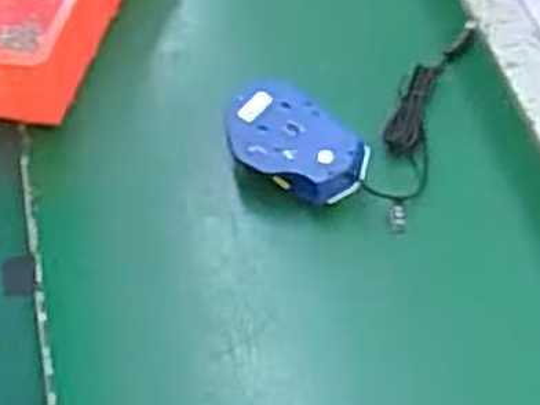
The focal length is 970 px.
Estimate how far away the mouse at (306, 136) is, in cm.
75.5
